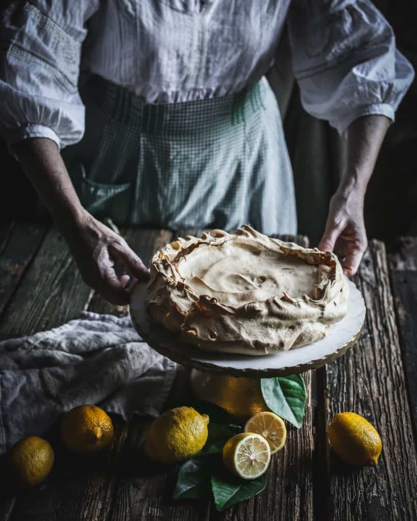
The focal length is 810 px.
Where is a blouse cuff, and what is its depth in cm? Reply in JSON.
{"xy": [365, 112], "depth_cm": 128.1}
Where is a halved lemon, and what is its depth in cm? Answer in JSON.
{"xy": [246, 455], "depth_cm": 95.0}
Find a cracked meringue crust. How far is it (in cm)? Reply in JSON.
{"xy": [245, 292], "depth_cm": 100.4}
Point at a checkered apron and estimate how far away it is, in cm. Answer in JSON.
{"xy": [185, 160], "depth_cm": 142.0}
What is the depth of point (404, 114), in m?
1.759
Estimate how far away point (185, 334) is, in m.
0.952
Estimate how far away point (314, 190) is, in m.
1.963
